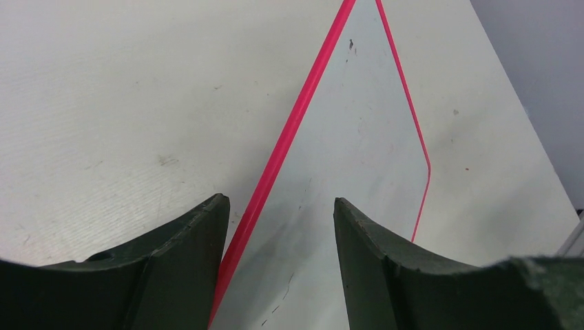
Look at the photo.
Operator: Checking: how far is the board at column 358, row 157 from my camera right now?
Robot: 8.6 inches
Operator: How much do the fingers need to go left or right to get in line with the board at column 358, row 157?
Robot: right by 2.1 inches
